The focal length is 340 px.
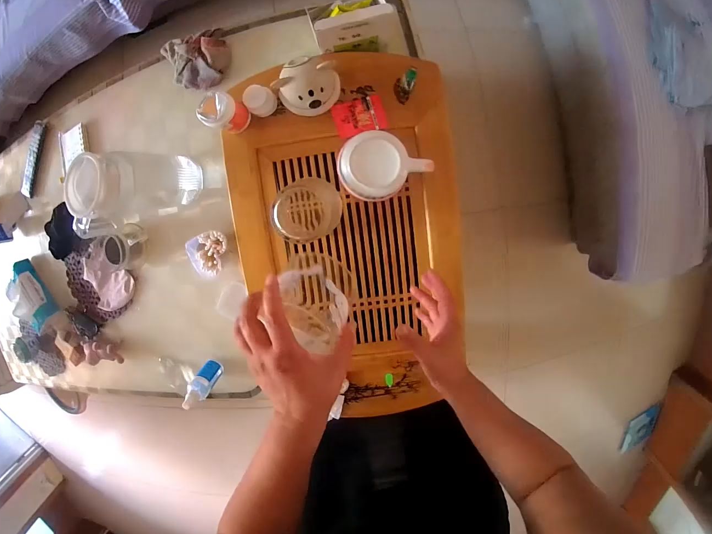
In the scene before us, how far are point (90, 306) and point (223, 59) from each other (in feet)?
1.916

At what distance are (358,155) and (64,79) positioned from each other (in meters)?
1.331

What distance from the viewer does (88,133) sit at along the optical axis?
1.593ft

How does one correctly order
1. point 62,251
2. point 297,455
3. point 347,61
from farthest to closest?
point 62,251 → point 347,61 → point 297,455

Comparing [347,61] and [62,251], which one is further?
[62,251]

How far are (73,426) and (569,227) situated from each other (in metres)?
2.708

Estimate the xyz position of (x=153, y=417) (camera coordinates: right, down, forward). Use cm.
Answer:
(-87.8, 67.9, 118.0)

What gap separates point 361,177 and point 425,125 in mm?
154

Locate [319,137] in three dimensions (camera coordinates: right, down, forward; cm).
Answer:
(-4.9, -18.0, 44.1)

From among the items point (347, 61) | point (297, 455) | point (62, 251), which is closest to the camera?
point (297, 455)

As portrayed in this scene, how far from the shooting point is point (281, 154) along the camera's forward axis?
1.462 ft

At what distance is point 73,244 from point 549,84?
1442 mm

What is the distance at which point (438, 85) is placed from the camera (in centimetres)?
43.5

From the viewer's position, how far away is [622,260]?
654mm

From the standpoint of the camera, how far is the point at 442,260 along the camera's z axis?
1.551 feet

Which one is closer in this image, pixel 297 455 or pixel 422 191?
pixel 297 455

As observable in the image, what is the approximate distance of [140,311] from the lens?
22.81 inches

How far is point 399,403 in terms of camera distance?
53.4 centimetres

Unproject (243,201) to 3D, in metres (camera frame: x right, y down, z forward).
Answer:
(-0.161, -0.094, 0.457)

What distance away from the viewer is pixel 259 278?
474 mm

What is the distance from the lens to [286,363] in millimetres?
289

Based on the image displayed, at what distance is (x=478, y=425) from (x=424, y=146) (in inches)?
14.53
